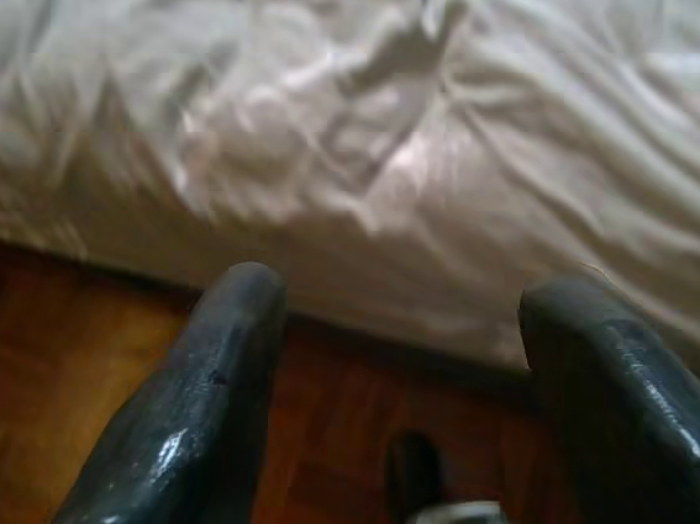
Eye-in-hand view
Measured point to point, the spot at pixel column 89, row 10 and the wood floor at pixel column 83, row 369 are 65.3 centimeters apart.
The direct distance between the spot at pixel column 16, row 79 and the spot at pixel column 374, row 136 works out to 27.0 centimeters.
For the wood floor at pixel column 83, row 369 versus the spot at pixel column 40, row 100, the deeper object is the wood floor at pixel column 83, row 369.
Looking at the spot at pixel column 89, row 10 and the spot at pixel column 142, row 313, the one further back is the spot at pixel column 142, row 313.
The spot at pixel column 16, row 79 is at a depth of 37.7 centimeters.
